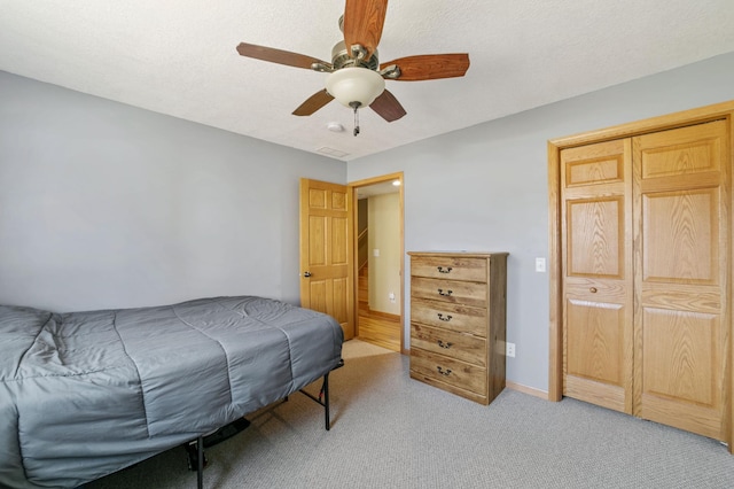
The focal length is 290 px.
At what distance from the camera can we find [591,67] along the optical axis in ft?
6.23

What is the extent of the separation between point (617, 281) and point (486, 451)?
1565 millimetres

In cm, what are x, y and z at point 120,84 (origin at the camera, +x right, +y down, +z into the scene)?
(-175, -114, 210)

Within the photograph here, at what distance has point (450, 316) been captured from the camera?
2.54 meters

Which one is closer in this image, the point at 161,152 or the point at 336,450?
the point at 336,450

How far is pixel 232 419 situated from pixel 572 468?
6.18 feet

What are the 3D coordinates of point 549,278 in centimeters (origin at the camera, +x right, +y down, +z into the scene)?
(149, 28, 241)

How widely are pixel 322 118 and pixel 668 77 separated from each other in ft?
8.14

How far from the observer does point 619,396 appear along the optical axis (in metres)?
2.18

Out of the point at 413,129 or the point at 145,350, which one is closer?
the point at 145,350

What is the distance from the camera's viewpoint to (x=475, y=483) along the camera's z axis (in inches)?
61.5

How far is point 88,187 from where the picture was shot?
2230mm

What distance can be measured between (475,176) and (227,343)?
8.13 ft

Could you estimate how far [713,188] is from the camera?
6.14 ft

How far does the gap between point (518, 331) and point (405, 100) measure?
7.09 feet

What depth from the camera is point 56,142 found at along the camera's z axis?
2.12 meters

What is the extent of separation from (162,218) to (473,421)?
9.77ft

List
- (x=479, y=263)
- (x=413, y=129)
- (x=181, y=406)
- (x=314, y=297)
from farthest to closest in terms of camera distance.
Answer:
1. (x=314, y=297)
2. (x=413, y=129)
3. (x=479, y=263)
4. (x=181, y=406)

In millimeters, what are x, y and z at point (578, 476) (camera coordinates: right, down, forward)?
(1149, 1262, 1600)

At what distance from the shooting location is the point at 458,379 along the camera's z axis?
97.4 inches

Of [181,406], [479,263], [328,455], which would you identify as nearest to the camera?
[181,406]

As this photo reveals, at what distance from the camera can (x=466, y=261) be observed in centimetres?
245

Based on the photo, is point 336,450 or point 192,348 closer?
point 192,348
